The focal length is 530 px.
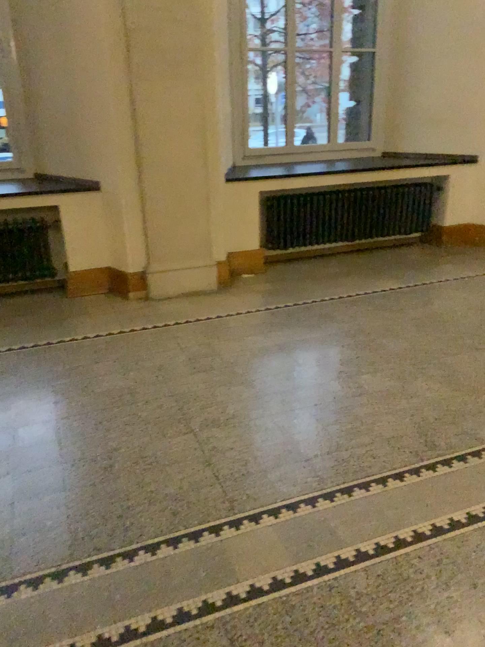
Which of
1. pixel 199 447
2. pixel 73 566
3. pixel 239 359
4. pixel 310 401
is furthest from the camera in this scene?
pixel 239 359

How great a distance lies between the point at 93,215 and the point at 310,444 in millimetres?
2894

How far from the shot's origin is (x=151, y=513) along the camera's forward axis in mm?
2055

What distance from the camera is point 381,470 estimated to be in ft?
7.41

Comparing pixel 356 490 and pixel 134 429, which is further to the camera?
pixel 134 429

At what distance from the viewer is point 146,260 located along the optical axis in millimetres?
4395

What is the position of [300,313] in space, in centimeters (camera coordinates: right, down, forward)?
(45, -2, 403)

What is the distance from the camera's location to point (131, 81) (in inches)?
155

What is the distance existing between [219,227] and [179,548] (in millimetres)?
3297

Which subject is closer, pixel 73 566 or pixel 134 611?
pixel 134 611

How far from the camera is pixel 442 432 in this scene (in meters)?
2.53

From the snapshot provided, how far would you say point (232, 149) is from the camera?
4.81 meters

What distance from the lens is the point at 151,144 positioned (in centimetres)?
410

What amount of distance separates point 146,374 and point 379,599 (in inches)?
73.6

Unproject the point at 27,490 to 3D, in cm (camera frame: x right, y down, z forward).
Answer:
(-88, 71, 219)

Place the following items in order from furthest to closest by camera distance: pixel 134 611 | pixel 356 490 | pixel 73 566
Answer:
pixel 356 490, pixel 73 566, pixel 134 611

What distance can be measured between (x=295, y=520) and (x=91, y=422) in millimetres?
1191

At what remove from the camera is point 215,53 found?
4.16m

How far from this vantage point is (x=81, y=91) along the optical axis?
4.20 metres

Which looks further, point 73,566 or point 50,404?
point 50,404

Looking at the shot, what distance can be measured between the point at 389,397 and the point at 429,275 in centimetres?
237

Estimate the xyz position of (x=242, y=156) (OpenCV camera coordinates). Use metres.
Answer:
(0.01, -1.48, 4.96)

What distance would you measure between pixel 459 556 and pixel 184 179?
131 inches
